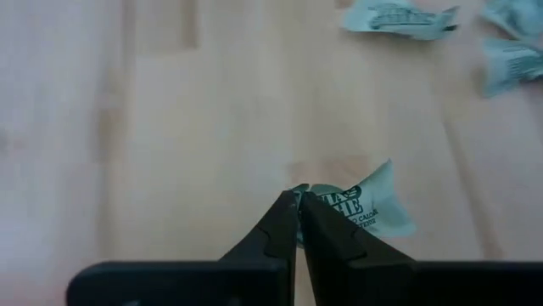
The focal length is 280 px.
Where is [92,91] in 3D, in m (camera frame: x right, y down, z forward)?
(-0.111, -0.039, 0.167)

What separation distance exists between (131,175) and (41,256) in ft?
0.201

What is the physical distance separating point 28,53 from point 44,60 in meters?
0.014

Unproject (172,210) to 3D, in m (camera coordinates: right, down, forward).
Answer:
(-0.054, 0.029, 0.146)

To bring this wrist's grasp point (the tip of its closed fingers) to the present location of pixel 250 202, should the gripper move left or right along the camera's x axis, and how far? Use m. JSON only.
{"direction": "left", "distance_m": 0.022}

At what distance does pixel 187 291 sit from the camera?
0.117 feet

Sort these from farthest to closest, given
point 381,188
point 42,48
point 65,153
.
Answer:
1. point 42,48
2. point 65,153
3. point 381,188

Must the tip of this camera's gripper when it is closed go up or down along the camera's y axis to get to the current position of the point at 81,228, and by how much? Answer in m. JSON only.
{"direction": "down", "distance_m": 0.020}

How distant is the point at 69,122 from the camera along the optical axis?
163mm

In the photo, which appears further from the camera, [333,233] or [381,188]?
[381,188]

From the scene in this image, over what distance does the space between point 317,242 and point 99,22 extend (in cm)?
19.9

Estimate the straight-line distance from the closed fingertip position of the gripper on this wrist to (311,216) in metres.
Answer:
0.025

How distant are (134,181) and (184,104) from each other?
0.052m

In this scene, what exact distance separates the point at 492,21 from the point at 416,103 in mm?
70

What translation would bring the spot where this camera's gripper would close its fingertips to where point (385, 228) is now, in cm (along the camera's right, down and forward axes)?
(4.5, 1.6, 2.4)

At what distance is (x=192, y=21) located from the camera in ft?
0.575

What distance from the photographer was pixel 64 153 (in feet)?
0.519

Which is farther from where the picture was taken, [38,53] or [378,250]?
[38,53]

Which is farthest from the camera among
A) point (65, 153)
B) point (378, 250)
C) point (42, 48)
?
point (42, 48)

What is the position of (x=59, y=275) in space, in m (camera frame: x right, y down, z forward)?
(-0.111, 0.062, 0.141)

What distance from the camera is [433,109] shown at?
0.150 m

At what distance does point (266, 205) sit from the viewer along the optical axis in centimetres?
14.3

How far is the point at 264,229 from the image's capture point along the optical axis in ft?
0.240

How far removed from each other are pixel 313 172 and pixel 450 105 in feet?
0.275

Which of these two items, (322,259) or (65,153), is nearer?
(322,259)

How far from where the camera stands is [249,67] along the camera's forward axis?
16.4cm

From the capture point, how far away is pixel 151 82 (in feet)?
0.545
